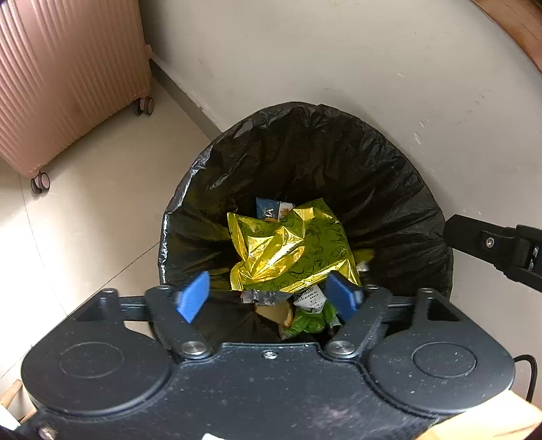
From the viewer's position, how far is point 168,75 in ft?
2.078

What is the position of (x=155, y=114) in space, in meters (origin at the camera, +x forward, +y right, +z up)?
(0.669, -0.345, 0.300)

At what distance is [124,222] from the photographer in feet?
1.833

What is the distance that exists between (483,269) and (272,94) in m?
0.416

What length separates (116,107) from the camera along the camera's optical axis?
55.9cm

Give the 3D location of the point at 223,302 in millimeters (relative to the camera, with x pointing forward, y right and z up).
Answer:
(264, -52, -98)

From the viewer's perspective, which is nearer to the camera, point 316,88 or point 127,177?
point 316,88

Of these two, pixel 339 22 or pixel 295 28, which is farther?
pixel 295 28

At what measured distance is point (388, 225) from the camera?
280mm

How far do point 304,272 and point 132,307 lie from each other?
213 mm

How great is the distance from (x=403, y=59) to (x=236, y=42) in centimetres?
28.7

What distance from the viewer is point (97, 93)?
471 mm

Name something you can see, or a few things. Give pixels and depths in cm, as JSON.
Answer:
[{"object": "small blue packet", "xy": [269, 211], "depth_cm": 35.5}]

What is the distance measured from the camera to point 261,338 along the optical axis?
10.50 inches

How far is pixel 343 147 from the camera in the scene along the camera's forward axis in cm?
29.0

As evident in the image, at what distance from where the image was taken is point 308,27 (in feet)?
0.805

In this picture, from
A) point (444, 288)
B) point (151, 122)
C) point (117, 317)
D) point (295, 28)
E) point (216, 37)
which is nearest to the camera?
point (117, 317)

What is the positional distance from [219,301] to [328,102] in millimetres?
282
